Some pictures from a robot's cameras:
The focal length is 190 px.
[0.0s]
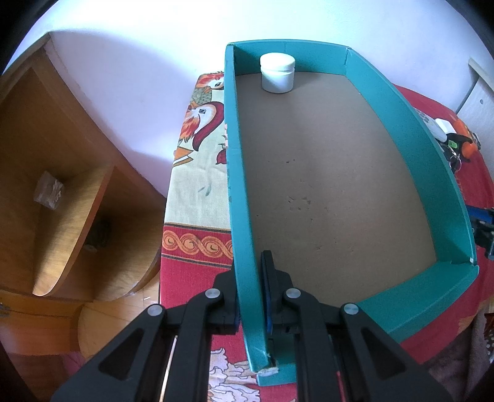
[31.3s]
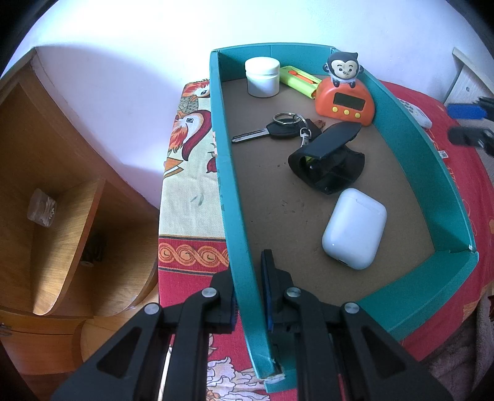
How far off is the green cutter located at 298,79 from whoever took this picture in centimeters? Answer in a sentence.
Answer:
Looking through the camera, the green cutter located at 298,79 is about 19.7 cm away.
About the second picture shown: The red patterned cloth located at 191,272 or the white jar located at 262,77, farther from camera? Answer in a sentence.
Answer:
In terms of distance to the camera, between the red patterned cloth located at 191,272 and the white jar located at 262,77 the larger belongs to the white jar.
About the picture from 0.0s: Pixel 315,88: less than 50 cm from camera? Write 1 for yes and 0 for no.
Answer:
1
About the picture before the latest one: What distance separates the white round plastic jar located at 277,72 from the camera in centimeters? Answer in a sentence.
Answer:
Looking through the camera, the white round plastic jar located at 277,72 is about 18.8 cm away.
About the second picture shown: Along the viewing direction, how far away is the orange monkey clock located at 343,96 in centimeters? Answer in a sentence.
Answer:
From the lens, the orange monkey clock located at 343,96 is about 15.1 cm away.
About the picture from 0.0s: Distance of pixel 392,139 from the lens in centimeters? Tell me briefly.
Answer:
Pixel 392,139 has a depth from the camera of 17.6 cm.
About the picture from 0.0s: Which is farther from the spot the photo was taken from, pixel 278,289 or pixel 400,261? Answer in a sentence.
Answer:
Of pixel 278,289 and pixel 400,261, the one farther from the camera is pixel 400,261.
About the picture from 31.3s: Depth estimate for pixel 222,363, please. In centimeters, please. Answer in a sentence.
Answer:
By my estimate, pixel 222,363 is 9.8 cm from the camera.
